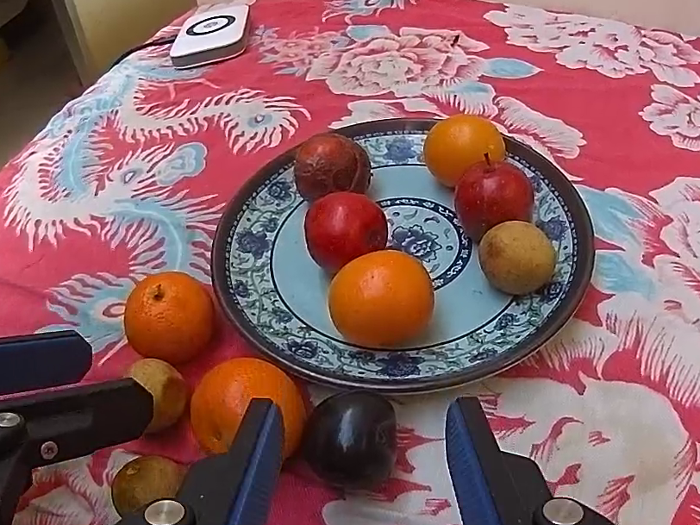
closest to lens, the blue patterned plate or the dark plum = The dark plum
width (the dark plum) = 2.6 centimetres
